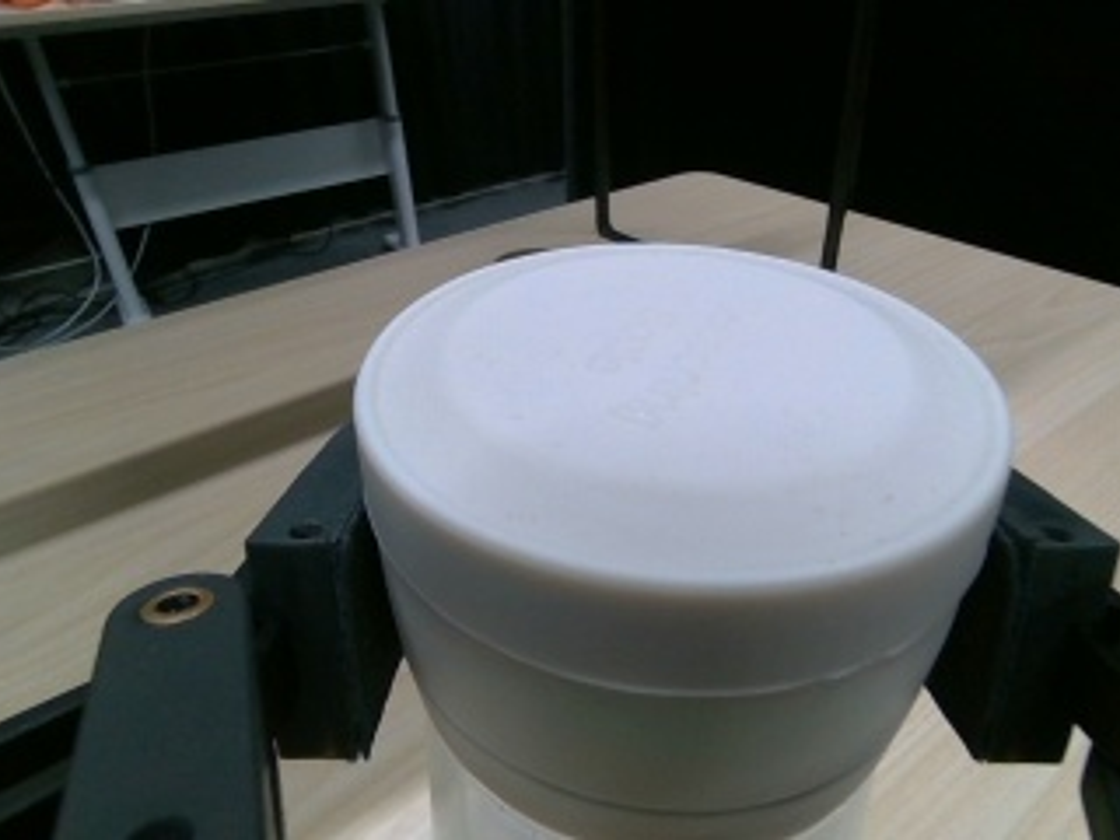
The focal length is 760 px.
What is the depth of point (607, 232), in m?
0.50
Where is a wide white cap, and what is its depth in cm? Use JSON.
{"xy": [680, 421], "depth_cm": 6.8}
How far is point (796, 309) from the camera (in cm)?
8.3
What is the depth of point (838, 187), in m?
0.34
